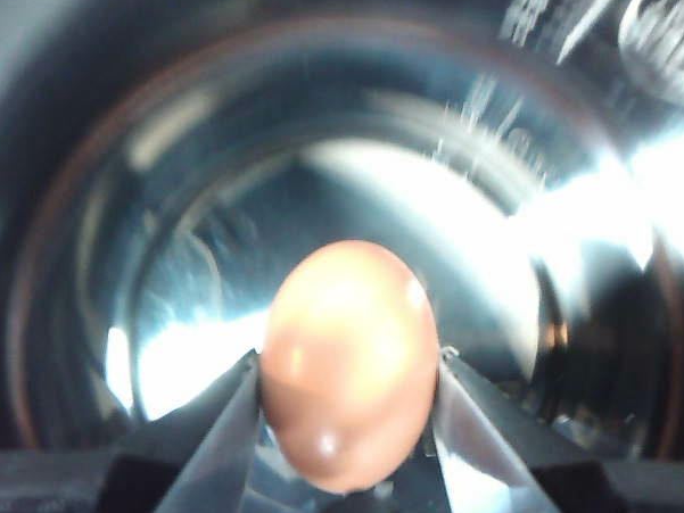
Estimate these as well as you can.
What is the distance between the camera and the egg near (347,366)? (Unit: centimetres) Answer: 10.5 cm
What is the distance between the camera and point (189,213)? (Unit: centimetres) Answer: 20.2 cm
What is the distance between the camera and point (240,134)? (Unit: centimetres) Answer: 19.9 cm
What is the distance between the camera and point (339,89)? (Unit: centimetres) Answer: 19.6 cm
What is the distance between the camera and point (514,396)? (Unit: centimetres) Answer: 18.6 cm
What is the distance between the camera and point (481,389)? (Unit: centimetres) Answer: 10.9 cm
